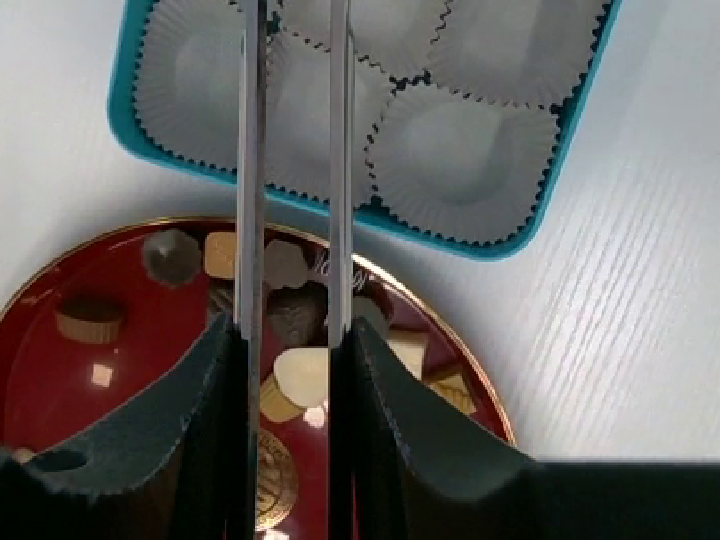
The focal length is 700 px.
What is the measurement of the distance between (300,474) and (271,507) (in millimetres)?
27

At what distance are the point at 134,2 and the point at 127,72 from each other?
29 millimetres

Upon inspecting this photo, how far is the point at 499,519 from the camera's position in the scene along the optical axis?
0.114 feet

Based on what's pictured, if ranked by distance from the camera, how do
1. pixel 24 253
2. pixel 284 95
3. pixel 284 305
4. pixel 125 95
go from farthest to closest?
pixel 24 253 → pixel 284 305 → pixel 284 95 → pixel 125 95

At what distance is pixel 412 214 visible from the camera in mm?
305

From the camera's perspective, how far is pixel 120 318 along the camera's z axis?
35.4 cm

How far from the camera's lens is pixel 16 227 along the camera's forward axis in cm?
35.6

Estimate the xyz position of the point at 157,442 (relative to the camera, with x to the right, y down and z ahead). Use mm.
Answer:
(-23, 19, 78)

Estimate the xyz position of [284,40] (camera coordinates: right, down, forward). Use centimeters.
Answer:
(-3.2, -9.8, 29.1)

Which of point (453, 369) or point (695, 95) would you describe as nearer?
point (695, 95)

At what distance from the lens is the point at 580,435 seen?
0.356 metres

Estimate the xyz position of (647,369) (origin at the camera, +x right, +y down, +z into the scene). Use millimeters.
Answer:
(135, 47, 342)

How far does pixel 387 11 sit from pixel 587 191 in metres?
0.120

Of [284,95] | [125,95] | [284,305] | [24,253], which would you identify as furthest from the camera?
[24,253]

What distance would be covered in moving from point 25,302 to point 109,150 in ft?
0.298

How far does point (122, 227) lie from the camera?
13.47 inches

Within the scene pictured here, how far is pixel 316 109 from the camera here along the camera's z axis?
0.316 metres

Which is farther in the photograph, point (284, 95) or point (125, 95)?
point (284, 95)

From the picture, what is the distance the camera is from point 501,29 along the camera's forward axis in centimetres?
30.0

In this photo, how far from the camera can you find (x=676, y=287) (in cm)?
33.0

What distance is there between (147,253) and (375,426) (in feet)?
0.871

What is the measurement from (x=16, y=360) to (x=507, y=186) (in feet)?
0.896

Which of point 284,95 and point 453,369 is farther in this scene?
point 453,369
